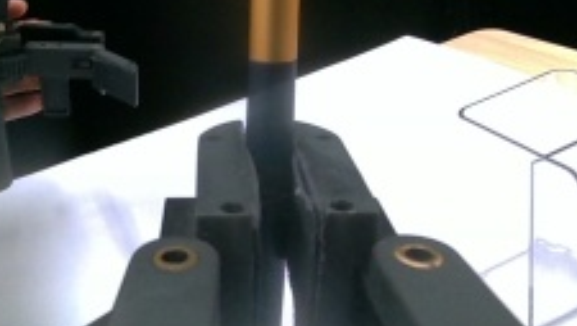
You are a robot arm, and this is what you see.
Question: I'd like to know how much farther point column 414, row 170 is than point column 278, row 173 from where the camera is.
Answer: About 31.2 cm.

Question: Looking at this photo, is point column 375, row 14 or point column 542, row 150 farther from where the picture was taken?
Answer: I'd go with point column 375, row 14.

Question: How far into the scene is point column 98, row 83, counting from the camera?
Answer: That's 33.0 cm.

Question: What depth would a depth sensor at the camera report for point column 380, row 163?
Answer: Point column 380, row 163 sits about 41.3 cm away.

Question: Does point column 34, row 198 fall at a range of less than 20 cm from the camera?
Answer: no

